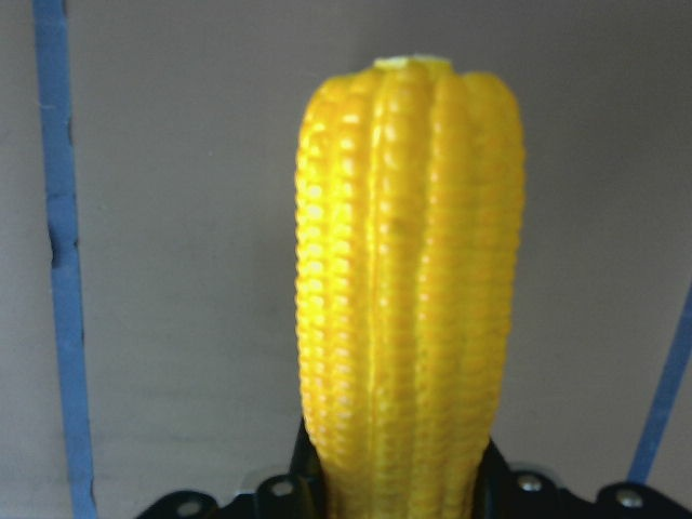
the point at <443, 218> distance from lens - 96 millimeters
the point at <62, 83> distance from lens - 161 millimeters
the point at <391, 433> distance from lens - 111 millimeters
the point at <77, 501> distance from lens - 210 millimeters
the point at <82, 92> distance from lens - 162 millimeters
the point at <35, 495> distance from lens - 208 millimeters
